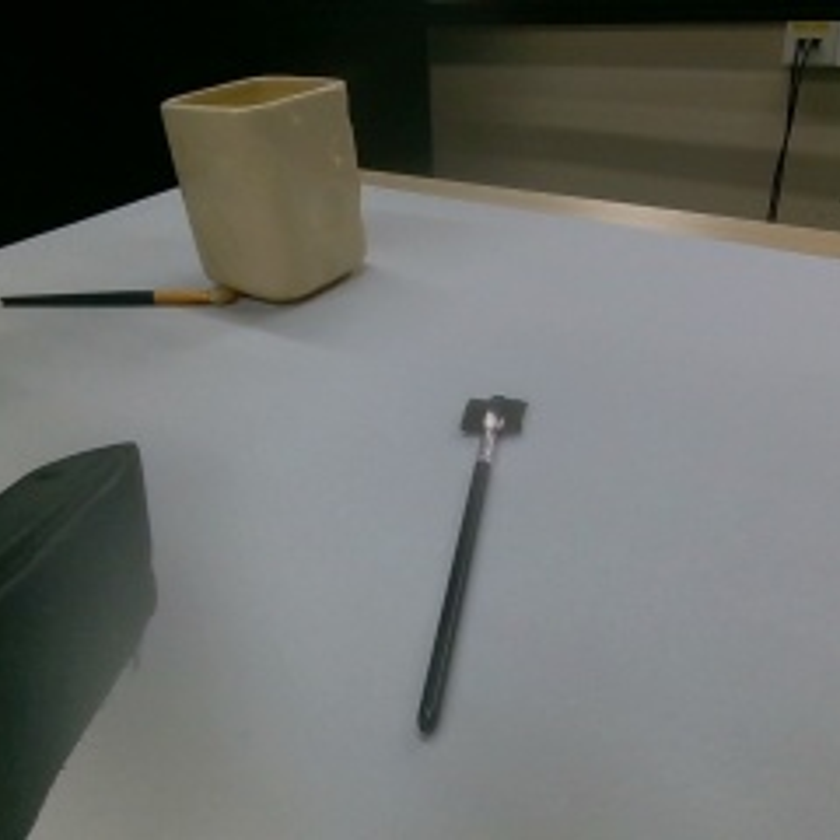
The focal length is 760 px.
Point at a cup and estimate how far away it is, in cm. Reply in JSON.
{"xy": [260, 134], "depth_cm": 38.7}
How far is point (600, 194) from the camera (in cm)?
167.3
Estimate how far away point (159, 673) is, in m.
0.224
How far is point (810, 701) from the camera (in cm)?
19.5
